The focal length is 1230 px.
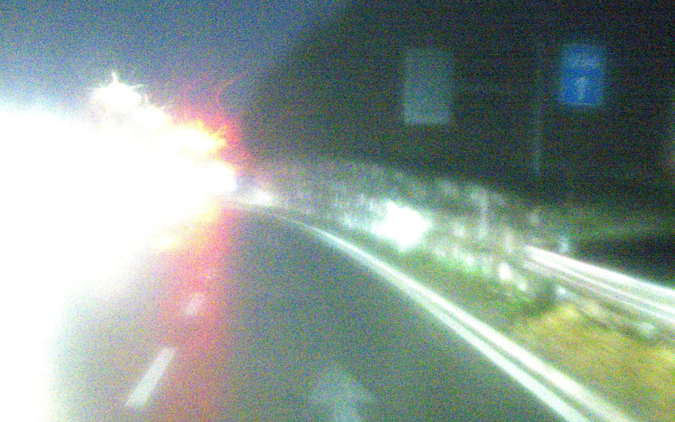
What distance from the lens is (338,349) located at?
1131cm

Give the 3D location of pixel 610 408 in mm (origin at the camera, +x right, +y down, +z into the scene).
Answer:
(1802, 1296, 8134)

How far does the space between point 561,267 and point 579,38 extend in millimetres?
2419

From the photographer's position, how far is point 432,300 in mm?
16462

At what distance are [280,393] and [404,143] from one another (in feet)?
147

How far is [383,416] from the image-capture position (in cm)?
793

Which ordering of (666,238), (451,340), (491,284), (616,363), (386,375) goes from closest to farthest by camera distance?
(616,363)
(386,375)
(451,340)
(666,238)
(491,284)

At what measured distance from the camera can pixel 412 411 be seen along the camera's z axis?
833cm

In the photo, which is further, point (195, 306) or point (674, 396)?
point (195, 306)

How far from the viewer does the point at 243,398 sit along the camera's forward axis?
8904 mm

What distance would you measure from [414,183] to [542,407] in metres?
17.1

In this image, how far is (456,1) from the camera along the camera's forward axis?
37571 mm

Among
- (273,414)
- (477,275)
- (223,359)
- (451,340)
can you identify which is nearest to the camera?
(273,414)

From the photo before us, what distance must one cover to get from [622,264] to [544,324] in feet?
13.1

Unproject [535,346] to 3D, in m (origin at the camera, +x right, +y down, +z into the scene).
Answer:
(1.75, 1.19, 10.86)

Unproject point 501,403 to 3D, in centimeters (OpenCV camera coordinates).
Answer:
(115, 133, 863)

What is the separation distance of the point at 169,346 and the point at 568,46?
17.2 ft

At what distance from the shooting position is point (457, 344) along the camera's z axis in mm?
12257

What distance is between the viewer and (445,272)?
19.3 meters

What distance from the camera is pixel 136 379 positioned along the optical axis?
30.5 feet

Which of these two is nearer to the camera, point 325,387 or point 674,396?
point 674,396

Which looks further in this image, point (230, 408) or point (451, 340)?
point (451, 340)

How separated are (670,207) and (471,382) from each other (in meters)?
6.44
